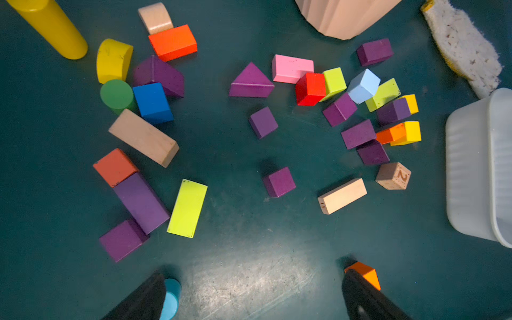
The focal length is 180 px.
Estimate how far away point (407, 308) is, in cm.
29.7
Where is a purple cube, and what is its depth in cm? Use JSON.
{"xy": [280, 183], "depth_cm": 22.3}
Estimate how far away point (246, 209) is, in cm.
24.0
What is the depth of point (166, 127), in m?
0.22
